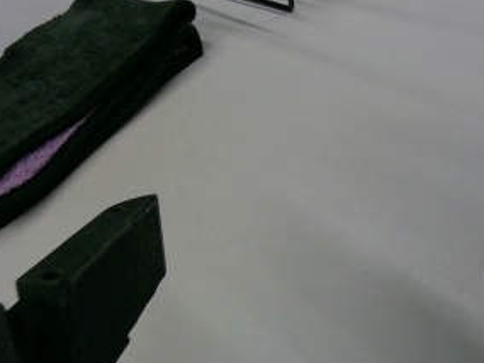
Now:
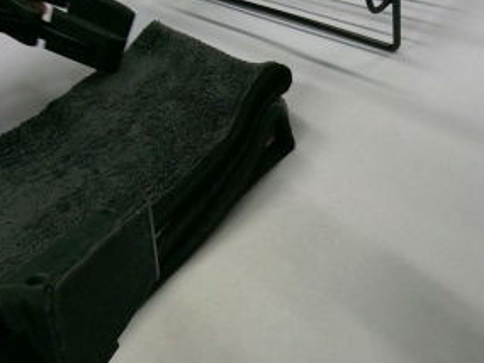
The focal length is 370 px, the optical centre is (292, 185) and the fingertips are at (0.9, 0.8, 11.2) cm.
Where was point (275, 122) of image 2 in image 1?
[187, 37]
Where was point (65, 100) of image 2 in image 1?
[18, 42]
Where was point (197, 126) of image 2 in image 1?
[122, 42]
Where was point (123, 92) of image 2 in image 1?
[66, 33]
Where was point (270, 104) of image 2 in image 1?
[182, 25]
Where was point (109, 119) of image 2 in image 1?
[55, 49]
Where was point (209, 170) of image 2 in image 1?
[133, 64]
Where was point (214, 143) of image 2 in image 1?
[136, 48]
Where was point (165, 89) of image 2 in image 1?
[99, 27]
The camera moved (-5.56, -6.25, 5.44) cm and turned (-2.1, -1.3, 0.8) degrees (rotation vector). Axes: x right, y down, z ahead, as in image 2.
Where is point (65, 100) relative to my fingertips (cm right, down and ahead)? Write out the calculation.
Match in image 1: (18, 42)
Lens distortion: small
With the camera's turn undone = (18, 42) rotated by (2.1, 1.3, -0.8) degrees = (25, 33)
Parallax in y = 33 - 100 = -67 px
Pixels from centre = 33 - 185 = -152 px
Depth = (focal length * move down - pixels from centre * move ahead) / parallax = (370 * (-6.25) - (-152) * 5.44) / (-67) = (-2312.5 - (-826.88)) / (-67) = -1485.62 / (-67) = 22.2 cm
Right of the camera = (x - centre x) * depth / focal length = (65 - 292) * 22.2 / 370 = -13.6 cm
Down from the camera = (y - centre y) * depth / focal length = (100 - 185) * 22.2 / 370 = -5.1 cm
Offset = (right, down, depth) - fingertips = (-13.6, -5.1, 22.2) - (0.9, 0.8, 11.2) = (-14.5, -5.9, 11.0) cm
Would the fingertips close on that exact spot? no
